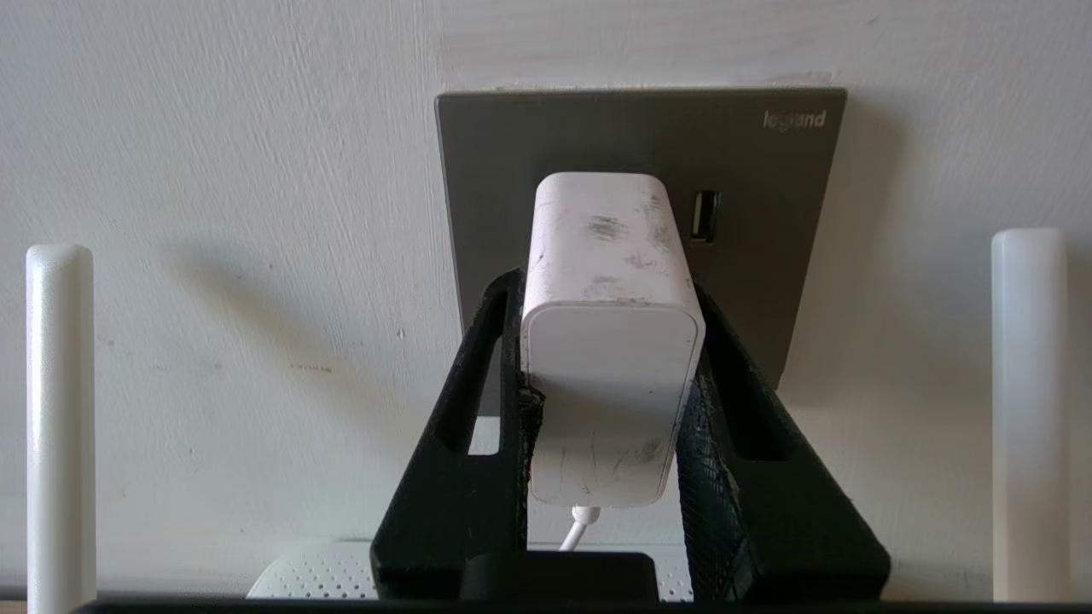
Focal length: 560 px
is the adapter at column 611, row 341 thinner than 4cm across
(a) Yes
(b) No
a
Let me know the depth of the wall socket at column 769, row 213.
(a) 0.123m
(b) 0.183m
a
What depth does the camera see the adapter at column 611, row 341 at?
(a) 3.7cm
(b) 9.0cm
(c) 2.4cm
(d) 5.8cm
b
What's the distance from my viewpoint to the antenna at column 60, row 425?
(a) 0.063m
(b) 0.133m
b
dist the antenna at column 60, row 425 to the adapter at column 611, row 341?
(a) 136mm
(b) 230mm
a
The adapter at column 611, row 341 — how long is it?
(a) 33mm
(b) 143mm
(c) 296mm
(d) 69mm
d
